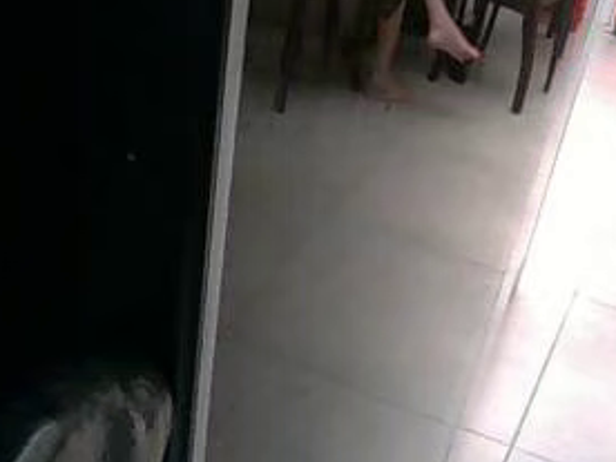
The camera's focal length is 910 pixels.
Query: Estimate how far from the lens the point at (132, 150) is. In cm, please.
Result: about 9.7 centimeters
Query: I'd like to know the distance between the point at (103, 422) and the point at (97, 382). In cm, please.
Result: about 0.4 centimeters
Query: Need depth of the point at (97, 382) from the camera. In cm, please.
Result: about 8.5 centimeters
